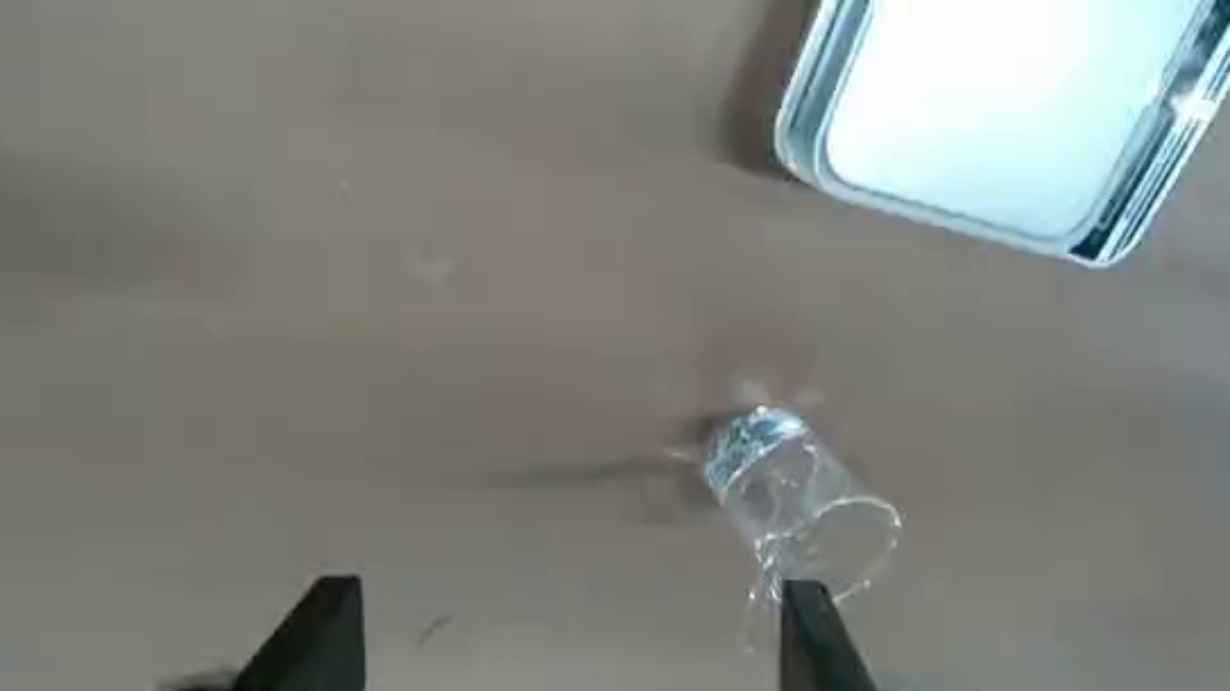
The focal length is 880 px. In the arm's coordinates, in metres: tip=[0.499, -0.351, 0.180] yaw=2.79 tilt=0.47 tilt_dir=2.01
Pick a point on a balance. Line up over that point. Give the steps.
Balance: pixel (1034, 16)
Where the gripper would land: (429, 250)
Error right in the picture ≈ 0.214 m
Error up in the picture ≈ 0.074 m
Picture right, in the arm's axes = (cos(yaw), sin(yaw)) = (cos(2.79), sin(2.79)) = (-0.939, 0.344)
Picture up, in the arm's axes = (-sin(yaw), cos(yaw)) = (-0.344, -0.939)
Move = error right * picture right + error up * picture up = 0.214 * (-0.939, 0.344) + 0.074 * (-0.344, -0.939) = (-0.226, 0.004) m
Goal = tip + move = (0.499, -0.351) + (-0.226, 0.004) = (0.273, -0.347) m
Distance to move = sqrt((-0.226)^2 + 0.004^2) = 0.226 m
Lined up to begin with (within 0.02 m)? 0.226 >= 0.02, so no
